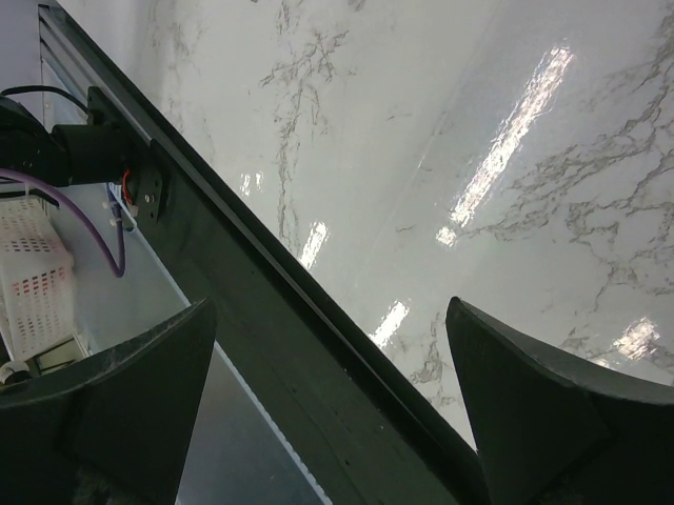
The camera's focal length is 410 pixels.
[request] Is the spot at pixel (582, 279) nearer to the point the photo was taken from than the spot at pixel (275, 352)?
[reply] yes
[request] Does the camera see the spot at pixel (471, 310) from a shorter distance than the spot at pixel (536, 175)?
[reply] yes
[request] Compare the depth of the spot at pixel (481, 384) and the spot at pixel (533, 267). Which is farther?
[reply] That would be the spot at pixel (533, 267).
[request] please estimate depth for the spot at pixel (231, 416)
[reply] Maybe 42.5 centimetres.
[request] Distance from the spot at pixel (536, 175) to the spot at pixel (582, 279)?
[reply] Roughly 4.9 centimetres in a straight line.
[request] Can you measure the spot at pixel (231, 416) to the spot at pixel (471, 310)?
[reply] The distance is about 36.5 centimetres.
